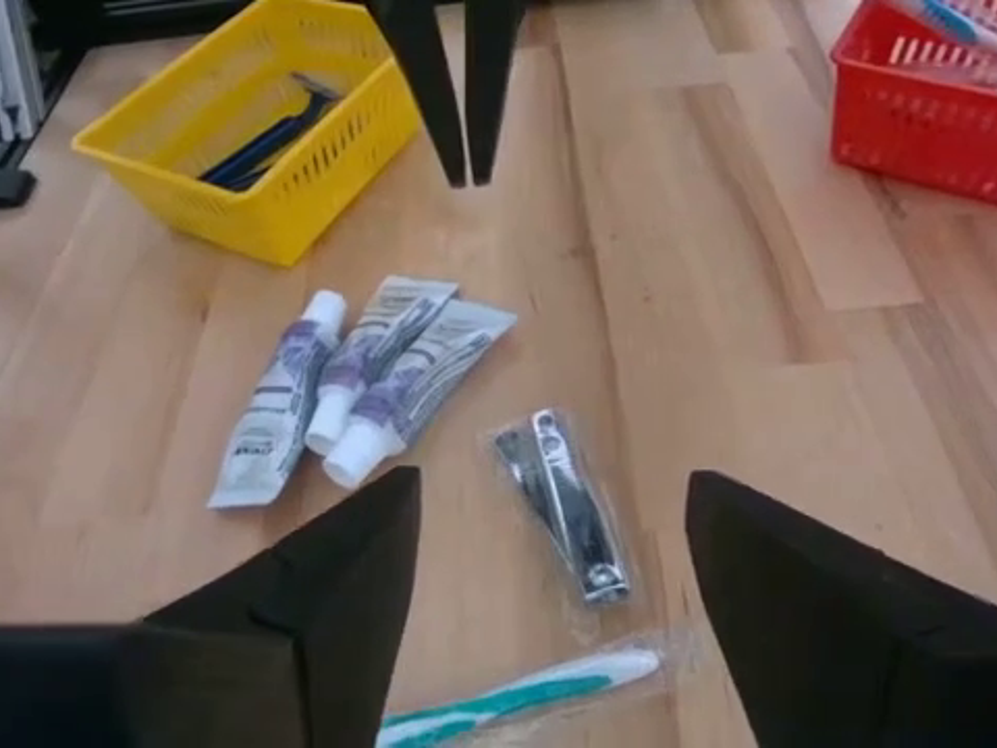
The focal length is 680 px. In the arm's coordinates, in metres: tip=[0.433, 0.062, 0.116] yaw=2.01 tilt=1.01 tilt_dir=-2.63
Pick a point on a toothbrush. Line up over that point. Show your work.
Toothbrush: at (509, 699)
Spot straight below the gripper: (579, 673)
Gap right in the picture: about -0.021 m
Gap up in the picture: about -0.008 m
Picture right, in the arm's axes = (cos(yaw), sin(yaw)) = (cos(2.01), sin(2.01)) = (-0.425, 0.905)
Picture up, in the arm's axes = (-sin(yaw), cos(yaw)) = (-0.905, -0.425)
Move = gap right * picture right + gap up * picture up = -0.021 * (-0.425, 0.905) + (-0.008) * (-0.905, -0.425) = (0.016, -0.016) m
Goal = tip + move = (0.433, 0.062) + (0.016, -0.016) = (0.449, 0.046) m
Distance to move = sqrt(0.016^2 + (-0.016)^2) = 0.023 m
Already lined up (within 0.02 m)? 0.023 >= 0.02, so no
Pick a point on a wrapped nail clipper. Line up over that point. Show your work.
Wrapped nail clipper: at (563, 510)
Spot straight below the gripper: (579, 673)
Gap right in the picture: about -0.003 m
Gap up in the picture: about 0.055 m
Picture right, in the arm's axes = (cos(yaw), sin(yaw)) = (cos(2.01), sin(2.01)) = (-0.425, 0.905)
Picture up, in the arm's axes = (-sin(yaw), cos(yaw)) = (-0.905, -0.425)
Move = gap right * picture right + gap up * picture up = -0.003 * (-0.425, 0.905) + 0.055 * (-0.905, -0.425) = (-0.049, -0.026) m
Goal = tip + move = (0.433, 0.062) + (-0.049, -0.026) = (0.384, 0.036) m
Distance to move = sqrt((-0.049)^2 + (-0.026)^2) = 0.055 m
Already lined up (within 0.02 m)? 0.055 >= 0.02, so no
